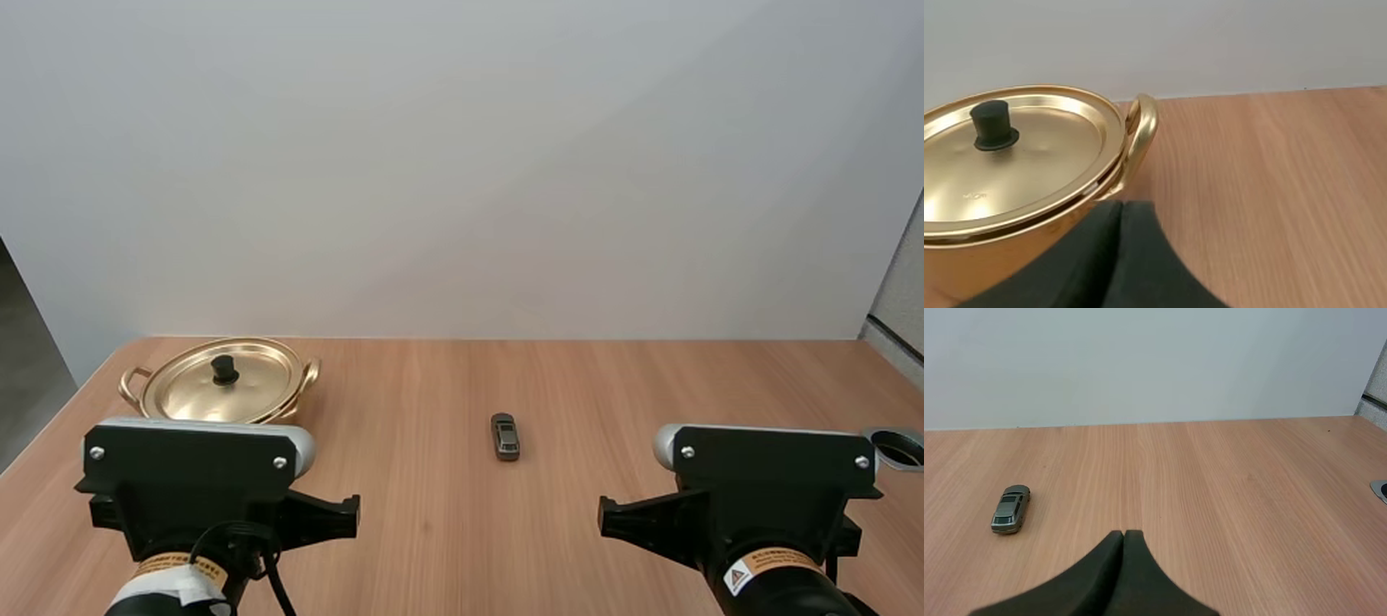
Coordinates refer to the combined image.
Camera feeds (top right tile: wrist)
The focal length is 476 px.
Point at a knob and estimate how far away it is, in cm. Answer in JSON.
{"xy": [995, 125], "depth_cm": 28.8}
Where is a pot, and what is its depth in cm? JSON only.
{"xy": [924, 251], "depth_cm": 23.6}
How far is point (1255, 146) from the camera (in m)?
0.410
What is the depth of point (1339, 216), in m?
0.326
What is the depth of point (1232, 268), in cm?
29.2
